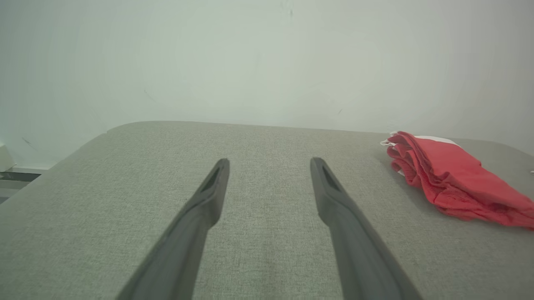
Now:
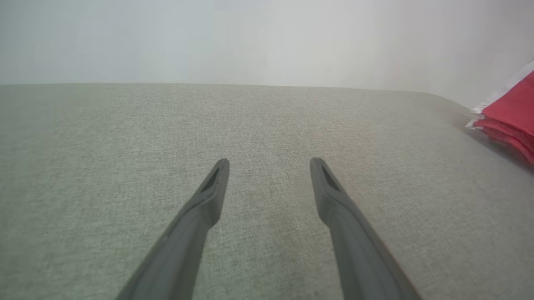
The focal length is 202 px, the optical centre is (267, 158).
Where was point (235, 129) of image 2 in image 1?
[334, 160]
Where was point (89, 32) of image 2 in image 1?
[229, 91]
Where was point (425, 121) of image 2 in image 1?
[483, 167]
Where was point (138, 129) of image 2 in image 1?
[281, 155]
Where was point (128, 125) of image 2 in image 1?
[275, 152]
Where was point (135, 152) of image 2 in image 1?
[284, 167]
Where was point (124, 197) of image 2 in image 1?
[288, 186]
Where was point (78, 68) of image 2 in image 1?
[217, 112]
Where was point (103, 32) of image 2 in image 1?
[237, 91]
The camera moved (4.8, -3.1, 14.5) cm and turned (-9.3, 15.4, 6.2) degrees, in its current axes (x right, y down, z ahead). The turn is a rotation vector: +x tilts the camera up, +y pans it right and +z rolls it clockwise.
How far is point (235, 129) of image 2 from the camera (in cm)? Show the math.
Match in image 1: (334, 160)
Lens distortion: small
With the camera's turn undone = (334, 160) rotated by (9.3, -15.4, -6.2) degrees = (276, 123)
Shift in x = 276 − 235 = 41 px
Pixels from centre = 276 − 267 = 9 px
Depth = (focal length × move right − pixels from centre × move ahead) ÷ shift = (202 × 4.8 − 9 × 14.5) ÷ 41 = (969.6 − 130.5) ÷ 41 = 839.1 ÷ 41 = 20.5 cm
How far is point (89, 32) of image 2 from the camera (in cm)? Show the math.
Match in image 1: (229, 91)
Lens distortion: too large to triangulate
Depth ≈ 35.6 cm
